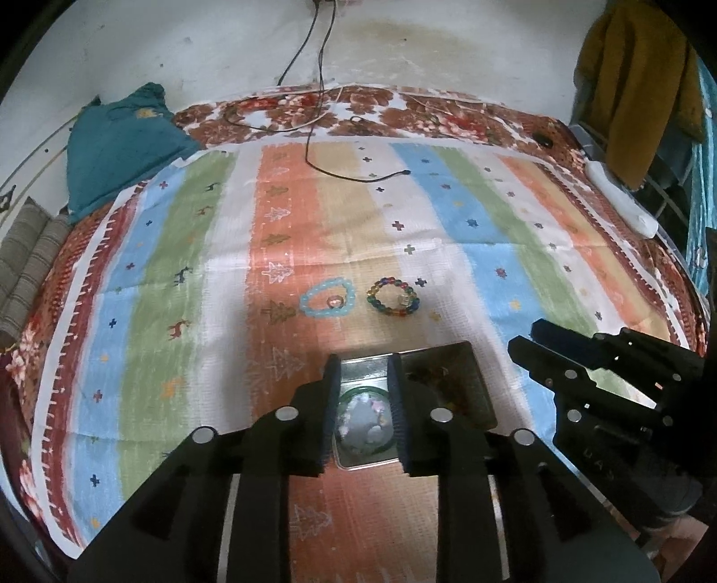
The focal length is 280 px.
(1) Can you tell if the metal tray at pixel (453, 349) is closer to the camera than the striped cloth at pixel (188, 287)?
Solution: yes
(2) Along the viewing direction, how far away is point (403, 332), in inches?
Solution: around 12.8 in
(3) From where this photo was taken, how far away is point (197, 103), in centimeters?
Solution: around 66.5 cm
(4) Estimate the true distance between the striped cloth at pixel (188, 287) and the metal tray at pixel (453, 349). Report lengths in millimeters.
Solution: around 337 mm
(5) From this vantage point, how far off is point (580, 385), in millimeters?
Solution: around 97 mm
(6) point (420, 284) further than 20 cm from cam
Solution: yes
